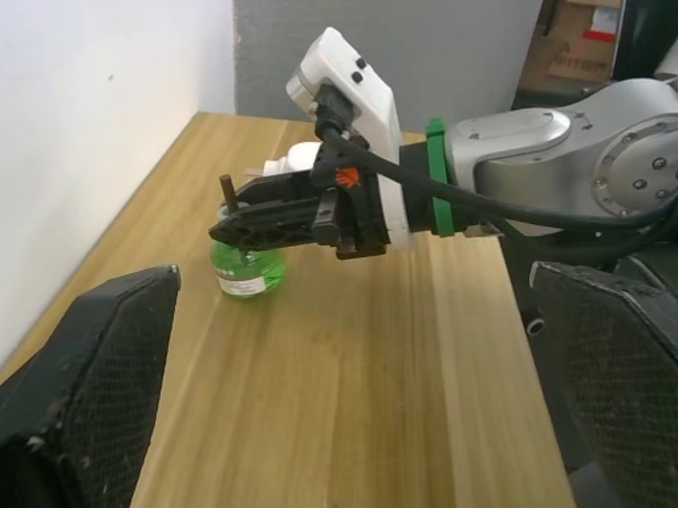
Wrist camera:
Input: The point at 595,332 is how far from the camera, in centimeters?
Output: It's 8.5 cm away.
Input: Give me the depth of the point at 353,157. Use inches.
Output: It's 8.9 in away.
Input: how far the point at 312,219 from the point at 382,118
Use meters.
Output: Roughly 0.065 m in a straight line.
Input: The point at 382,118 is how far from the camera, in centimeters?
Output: Estimated at 24.7 cm.
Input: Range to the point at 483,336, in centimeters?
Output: Its depth is about 32.8 cm.
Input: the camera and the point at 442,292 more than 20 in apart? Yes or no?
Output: no
